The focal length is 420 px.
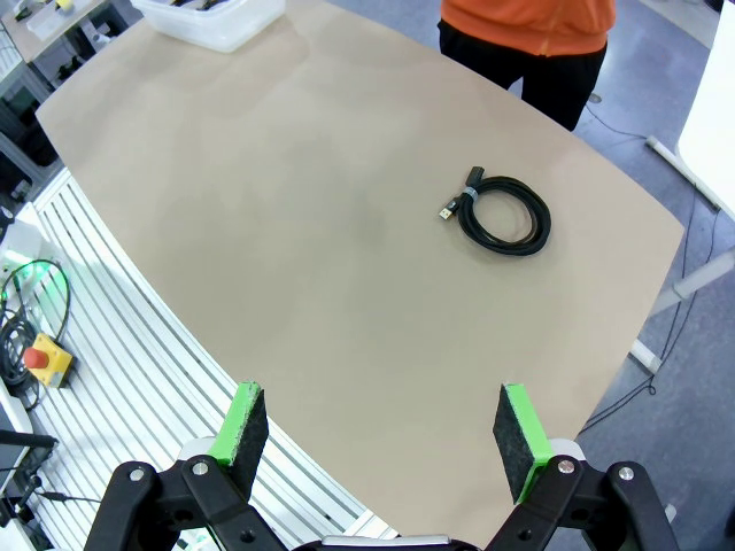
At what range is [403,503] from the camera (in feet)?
1.398

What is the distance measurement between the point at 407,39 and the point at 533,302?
51.2cm

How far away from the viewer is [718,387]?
1227 millimetres

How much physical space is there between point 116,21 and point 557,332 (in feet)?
8.602

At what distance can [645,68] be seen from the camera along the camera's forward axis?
1787mm

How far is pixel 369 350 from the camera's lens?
19.17 inches

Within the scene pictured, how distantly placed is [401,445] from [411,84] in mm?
536

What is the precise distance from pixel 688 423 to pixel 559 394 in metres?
1.297

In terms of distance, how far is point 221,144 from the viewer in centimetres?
60.2

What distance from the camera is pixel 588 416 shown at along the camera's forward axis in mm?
444

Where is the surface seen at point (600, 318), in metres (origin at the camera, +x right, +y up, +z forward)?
(0.297, -0.044, 0.484)

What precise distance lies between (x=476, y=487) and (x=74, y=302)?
2.568ft

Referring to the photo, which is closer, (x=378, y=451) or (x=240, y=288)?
(x=378, y=451)

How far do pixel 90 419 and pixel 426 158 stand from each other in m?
0.725

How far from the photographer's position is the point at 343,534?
0.542 metres

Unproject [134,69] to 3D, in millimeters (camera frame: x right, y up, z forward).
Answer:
(-490, 448, 695)

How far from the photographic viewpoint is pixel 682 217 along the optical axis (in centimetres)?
147.1

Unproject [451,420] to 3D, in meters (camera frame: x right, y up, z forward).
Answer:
(0.093, -0.155, 0.455)

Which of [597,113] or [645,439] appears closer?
[645,439]

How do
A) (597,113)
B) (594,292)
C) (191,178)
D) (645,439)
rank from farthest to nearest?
(597,113), (645,439), (191,178), (594,292)

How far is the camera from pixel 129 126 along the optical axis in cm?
63.6

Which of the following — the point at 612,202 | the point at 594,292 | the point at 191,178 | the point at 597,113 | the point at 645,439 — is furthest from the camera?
the point at 597,113
